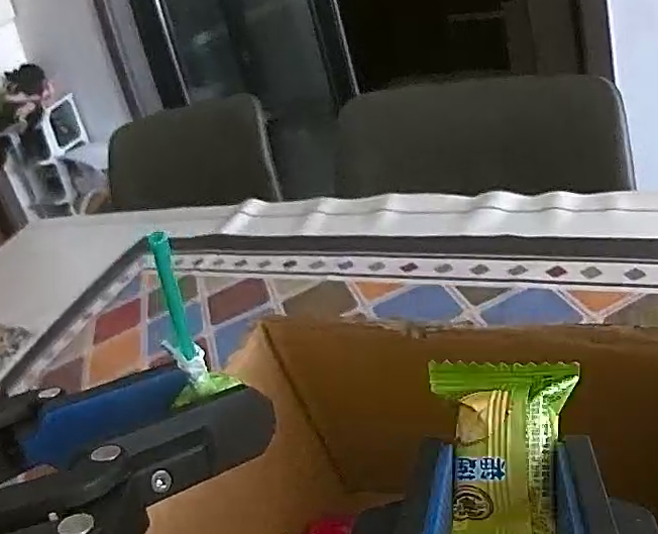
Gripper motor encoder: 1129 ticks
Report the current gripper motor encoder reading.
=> The gripper motor encoder reads 1129 ticks.
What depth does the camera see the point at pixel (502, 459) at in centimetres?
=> 10.7 centimetres
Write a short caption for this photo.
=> Grippers holding wrapped treats above a cardboard box
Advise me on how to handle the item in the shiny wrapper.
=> Grip it gently so that the wrapper doesn't tear and the contents aren't crushed.
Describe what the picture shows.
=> Two black and blue gripper jaws hold a green-wrapped snack and a green stick with a wrapped end over an open cardboard box, on a table with a colourful diamond-patterned cloth and dark chairs behind it.
